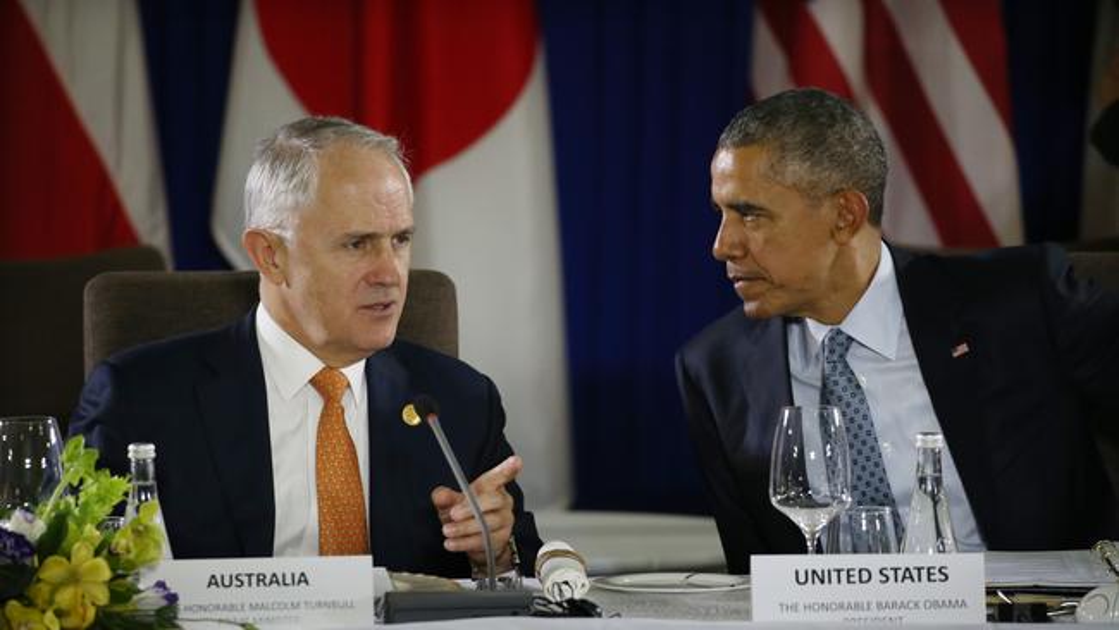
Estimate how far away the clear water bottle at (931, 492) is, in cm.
469.1
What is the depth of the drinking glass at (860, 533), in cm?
455.9
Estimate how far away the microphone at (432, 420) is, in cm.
491.0
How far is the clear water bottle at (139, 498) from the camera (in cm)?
457.4
